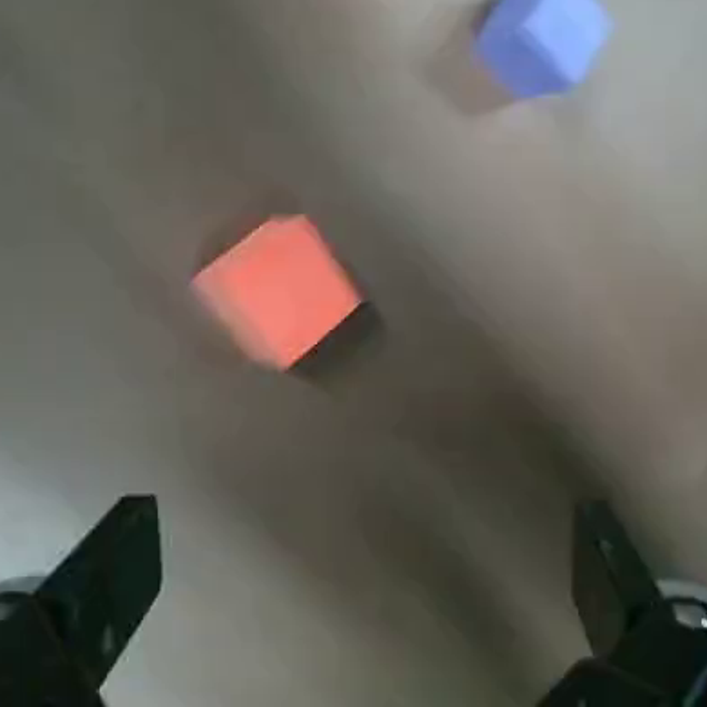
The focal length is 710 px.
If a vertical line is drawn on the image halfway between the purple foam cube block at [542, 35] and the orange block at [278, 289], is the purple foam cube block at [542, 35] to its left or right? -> right
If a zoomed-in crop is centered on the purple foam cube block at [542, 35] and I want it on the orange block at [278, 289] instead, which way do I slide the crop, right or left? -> left
